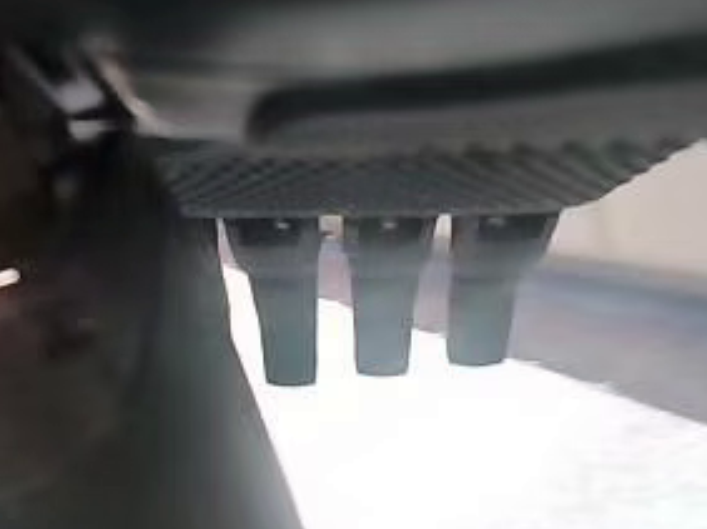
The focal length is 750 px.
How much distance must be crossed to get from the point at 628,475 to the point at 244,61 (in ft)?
2.349

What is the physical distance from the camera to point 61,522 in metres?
0.058

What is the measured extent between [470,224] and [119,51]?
0.063 meters

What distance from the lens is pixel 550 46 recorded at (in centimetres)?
5.2

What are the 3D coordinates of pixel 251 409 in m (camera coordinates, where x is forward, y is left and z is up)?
(0.074, 0.010, -0.014)

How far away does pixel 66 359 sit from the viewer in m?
0.057

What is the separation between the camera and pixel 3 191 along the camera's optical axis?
0.058 metres

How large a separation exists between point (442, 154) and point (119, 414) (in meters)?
0.034

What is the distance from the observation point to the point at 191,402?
6.4 cm

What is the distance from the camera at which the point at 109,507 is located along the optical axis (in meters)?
0.060

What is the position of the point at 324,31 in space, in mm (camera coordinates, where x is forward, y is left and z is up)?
(51, 2, 14)

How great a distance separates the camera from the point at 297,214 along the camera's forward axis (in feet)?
0.253

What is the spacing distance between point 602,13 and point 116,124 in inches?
1.34

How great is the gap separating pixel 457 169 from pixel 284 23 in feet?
0.080

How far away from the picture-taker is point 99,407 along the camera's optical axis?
0.059 metres

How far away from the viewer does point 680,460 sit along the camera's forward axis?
684 millimetres

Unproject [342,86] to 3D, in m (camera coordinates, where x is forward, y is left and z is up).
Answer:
(0.054, 0.001, 0.011)

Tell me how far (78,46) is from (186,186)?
0.016m
